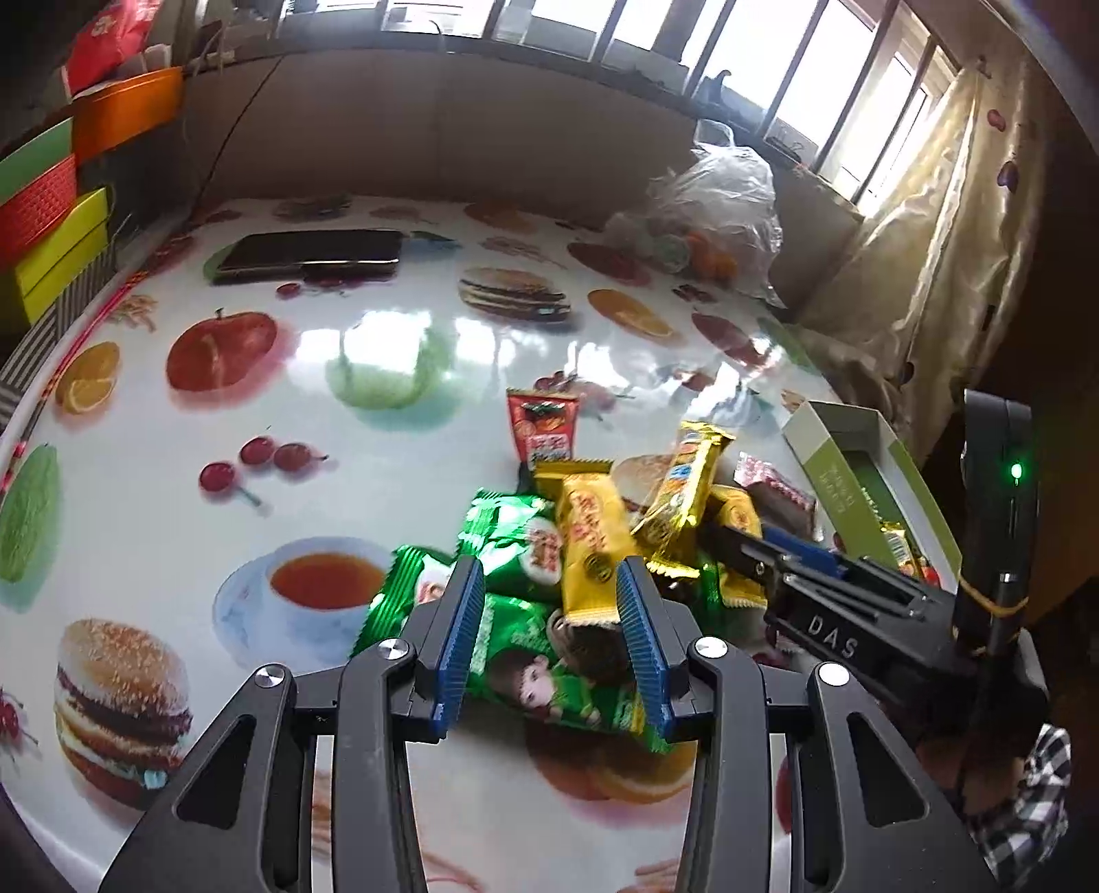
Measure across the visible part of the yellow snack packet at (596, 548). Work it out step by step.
True span ≈ 2.8 cm
Opposite edges: (564, 551), (636, 546)
Span in the image = √((636 − 564)² + (551 − 546)²) = 72 px
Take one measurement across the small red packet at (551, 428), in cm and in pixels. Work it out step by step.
True span ≈ 3.3 cm
Opposite edges: (511, 425), (575, 431)
Span in the image = √((575 − 511)² + (431 − 425)²) = 64 px
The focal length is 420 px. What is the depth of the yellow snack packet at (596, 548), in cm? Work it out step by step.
Depth = focal length × true span ÷ span in the image = 420 × 2.8 ÷ 72 = 16.3 cm
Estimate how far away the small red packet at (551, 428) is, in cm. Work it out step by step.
Depth = focal length × true span ÷ span in the image = 420 × 3.3 ÷ 64 = 21.7 cm
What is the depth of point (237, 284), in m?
0.243
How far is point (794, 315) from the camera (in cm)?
67.5
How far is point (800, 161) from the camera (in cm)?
48.2
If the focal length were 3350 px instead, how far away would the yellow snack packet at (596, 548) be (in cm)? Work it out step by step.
Depth = focal length × true span ÷ span in the image = 3350 × 2.8 ÷ 72 = 130.3 cm
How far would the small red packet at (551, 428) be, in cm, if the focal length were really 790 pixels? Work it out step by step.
Depth = focal length × true span ÷ span in the image = 790 × 3.3 ÷ 64 = 40.7 cm
